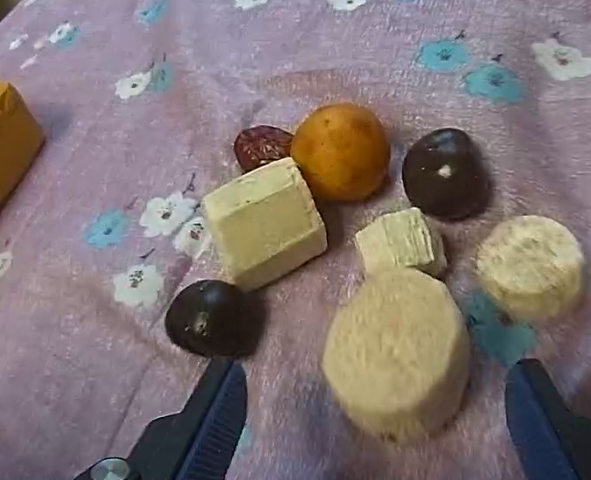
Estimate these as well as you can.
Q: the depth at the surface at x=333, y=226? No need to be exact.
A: 0.17 m
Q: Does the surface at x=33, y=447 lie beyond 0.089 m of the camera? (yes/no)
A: Yes
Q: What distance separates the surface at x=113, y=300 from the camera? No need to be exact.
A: 0.19 m
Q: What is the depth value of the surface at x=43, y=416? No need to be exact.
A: 0.17 m
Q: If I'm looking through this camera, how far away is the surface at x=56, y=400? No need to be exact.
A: 0.17 m
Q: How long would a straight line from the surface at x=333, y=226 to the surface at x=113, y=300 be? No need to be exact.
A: 0.08 m
